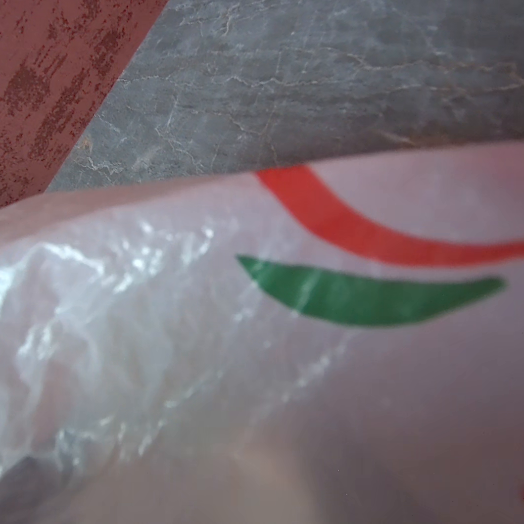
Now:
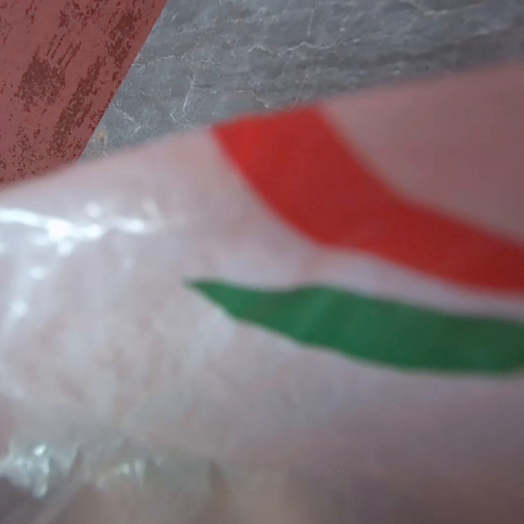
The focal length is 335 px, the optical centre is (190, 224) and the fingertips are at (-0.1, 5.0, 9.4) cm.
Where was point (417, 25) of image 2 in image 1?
[359, 76]
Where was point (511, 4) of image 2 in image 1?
[423, 68]
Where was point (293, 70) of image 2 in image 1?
[264, 101]
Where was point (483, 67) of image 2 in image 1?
[404, 115]
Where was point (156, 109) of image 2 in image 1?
[141, 122]
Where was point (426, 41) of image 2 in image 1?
[365, 89]
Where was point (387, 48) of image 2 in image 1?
[337, 91]
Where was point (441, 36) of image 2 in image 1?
[376, 86]
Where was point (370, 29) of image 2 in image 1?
[325, 75]
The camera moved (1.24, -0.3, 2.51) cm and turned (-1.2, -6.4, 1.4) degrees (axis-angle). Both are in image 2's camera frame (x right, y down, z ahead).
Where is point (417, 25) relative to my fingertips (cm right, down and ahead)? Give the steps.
Match in image 1: (359, 76)
Lens distortion: small
Without the rotation = (359, 76) rotated by (1.2, 6.4, -1.4) degrees = (407, 52)
Shift in y = 52 - 25 = 27 px
Pixels from centre = 52 - 224 = -172 px
Depth = (focal length * move down - pixels from centre * move ahead) / shift = (335 * (-0.3) - (-172) * 2.51) / 27 = (-100.5 - (-431.72)) / 27 = 331.22 / 27 = 12.3 cm
Right of the camera ≈ 8.4 cm
Down from the camera ≈ -6.8 cm
From the fingertips = (right, down, depth) - fingertips = (8.4, -6.8, 12.3) - (-0.1, 5.0, 9.4) = (8.5, -11.8, 2.9) cm
If I closed now, would that point be between the fingertips? no
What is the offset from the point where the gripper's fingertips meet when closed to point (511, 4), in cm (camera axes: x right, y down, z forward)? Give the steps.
Match in image 1: (423, 68)
Lens distortion: small
Without the rotation = (423, 68) rotated by (1.2, 6.4, -1.4) degrees = (482, 38)
Shift in y = 38 - 4 = 34 px
Pixels from centre = 38 - 224 = -186 px
Depth = (focal length * move down - pixels from centre * move ahead) / shift = (335 * (-0.3) - (-186) * 2.51) / 34 = (-100.5 - (-466.86)) / 34 = 366.36 / 34 = 10.8 cm
Right of the camera ≈ 10.4 cm
Down from the camera ≈ -6.7 cm
From the fingertips = (right, down, depth) - fingertips = (10.4, -6.7, 10.8) - (-0.1, 5.0, 9.4) = (10.5, -11.7, 1.4) cm
If I closed now, would that point be between the fingertips? no
